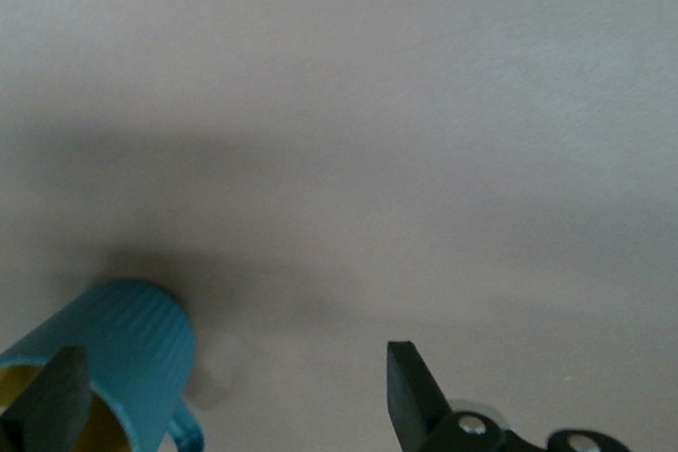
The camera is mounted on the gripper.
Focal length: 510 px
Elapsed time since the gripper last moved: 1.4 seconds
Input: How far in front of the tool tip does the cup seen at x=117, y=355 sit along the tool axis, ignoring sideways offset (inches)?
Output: 1.7
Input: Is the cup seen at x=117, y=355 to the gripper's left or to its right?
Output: left
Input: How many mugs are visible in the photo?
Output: There is one mug visible in the photo.
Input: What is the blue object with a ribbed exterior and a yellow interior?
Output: The object is a mug.
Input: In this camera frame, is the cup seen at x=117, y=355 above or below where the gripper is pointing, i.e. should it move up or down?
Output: down
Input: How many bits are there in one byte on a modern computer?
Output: Eight bits
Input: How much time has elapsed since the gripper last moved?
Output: The elapsed time since the gripper last moved is 1.4 seconds.
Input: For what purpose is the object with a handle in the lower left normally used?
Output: It is normally used for drinking beverages.
